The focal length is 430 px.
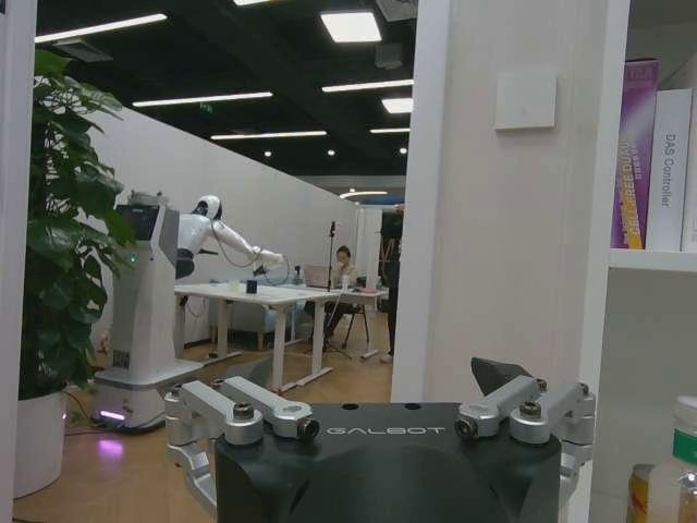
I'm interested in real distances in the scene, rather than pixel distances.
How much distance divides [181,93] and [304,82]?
7.246ft

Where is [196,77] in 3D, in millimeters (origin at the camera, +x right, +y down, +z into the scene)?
(-2447, -3010, 6786)

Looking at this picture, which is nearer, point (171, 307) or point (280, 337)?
point (171, 307)

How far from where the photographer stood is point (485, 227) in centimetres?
69.2

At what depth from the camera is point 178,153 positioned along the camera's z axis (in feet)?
13.89

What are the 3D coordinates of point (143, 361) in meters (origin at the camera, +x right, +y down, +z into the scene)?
(-1.157, 0.529, 2.381)

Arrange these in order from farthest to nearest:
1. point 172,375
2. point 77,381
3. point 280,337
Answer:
1. point 280,337
2. point 172,375
3. point 77,381

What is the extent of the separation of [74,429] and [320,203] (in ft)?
15.99

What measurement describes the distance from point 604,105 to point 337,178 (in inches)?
255.01

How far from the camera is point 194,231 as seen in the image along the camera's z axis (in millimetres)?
2795

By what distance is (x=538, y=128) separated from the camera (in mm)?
661

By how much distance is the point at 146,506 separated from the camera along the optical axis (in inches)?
68.17

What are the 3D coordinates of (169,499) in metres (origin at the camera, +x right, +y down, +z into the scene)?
(-0.763, 0.984, 1.792)

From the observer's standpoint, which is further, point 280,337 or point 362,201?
point 362,201

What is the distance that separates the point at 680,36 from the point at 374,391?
330.5cm

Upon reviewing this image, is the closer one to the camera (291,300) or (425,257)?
(425,257)

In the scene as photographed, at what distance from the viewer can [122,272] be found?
94.42 inches

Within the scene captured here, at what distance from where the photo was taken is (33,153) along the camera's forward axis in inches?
69.82

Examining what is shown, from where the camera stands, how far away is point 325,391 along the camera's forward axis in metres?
3.50

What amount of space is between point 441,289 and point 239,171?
4.72 m

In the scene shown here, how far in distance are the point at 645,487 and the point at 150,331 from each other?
2.40m

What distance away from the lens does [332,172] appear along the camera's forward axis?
691.4 centimetres

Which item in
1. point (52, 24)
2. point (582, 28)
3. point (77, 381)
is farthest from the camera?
point (52, 24)
